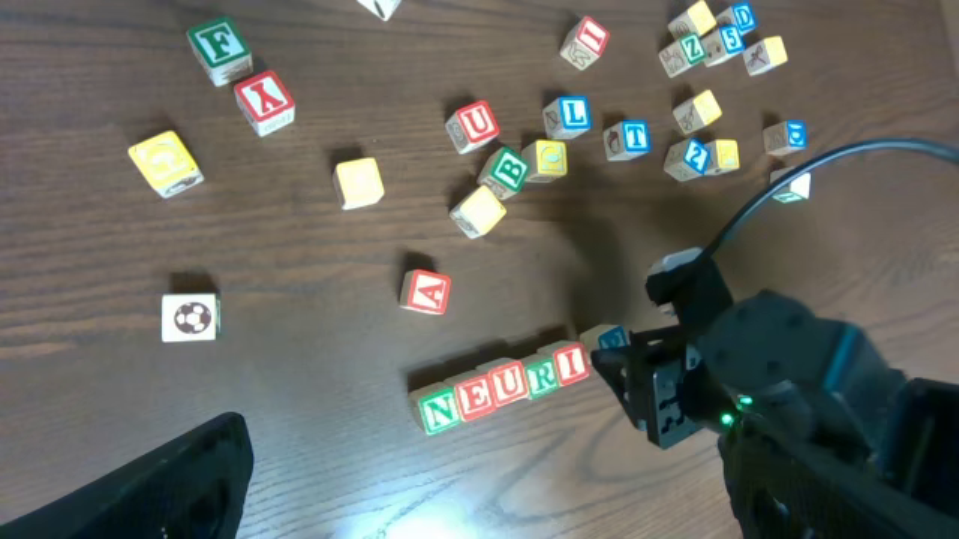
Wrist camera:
Input: Is the closest approach of the TCP's axis to the blue-faced cube near <567, 119> within 0.04 meters? (yes/no)
Output: No.
Input: Estimate the left/right move needed to align the gripper with the yellow cube near <357, 181>.
Output: Left by 0.094 meters.
Input: Depth of the yellow cube near <357, 181> from the viewer?
Output: 0.364 meters.
Input: How far away from the viewer does the blue-faced cube near <567, 119> sit?
Output: 0.436 meters.
